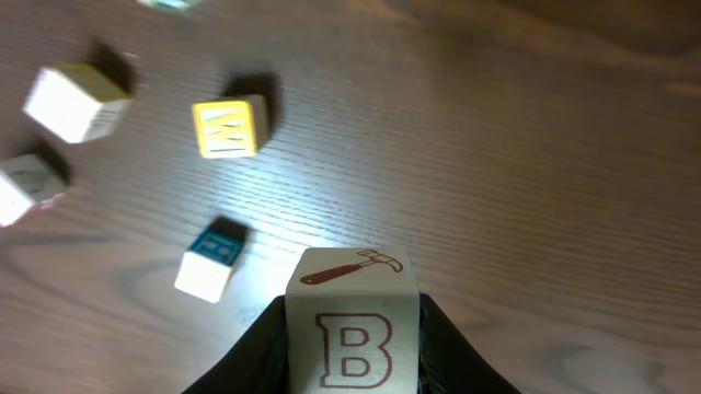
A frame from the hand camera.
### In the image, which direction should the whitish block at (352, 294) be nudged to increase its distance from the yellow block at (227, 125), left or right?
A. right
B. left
A

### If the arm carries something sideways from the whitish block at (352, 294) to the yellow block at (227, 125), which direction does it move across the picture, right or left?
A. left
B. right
A

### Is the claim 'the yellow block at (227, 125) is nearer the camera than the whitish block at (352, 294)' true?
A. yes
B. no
B

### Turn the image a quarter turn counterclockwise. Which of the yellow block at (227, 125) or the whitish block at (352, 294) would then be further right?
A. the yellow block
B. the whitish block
B

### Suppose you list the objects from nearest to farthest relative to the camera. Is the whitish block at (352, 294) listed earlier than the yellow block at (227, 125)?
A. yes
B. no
A

